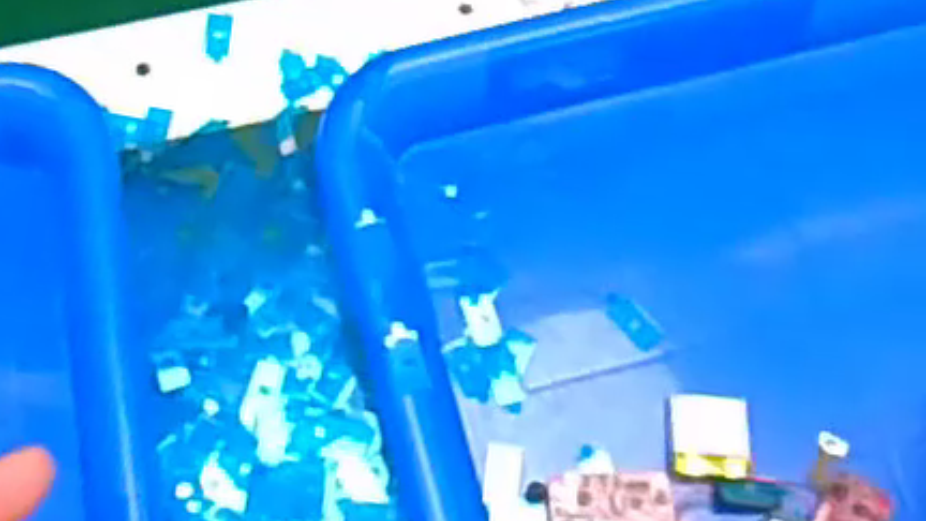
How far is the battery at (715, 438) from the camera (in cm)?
34.3
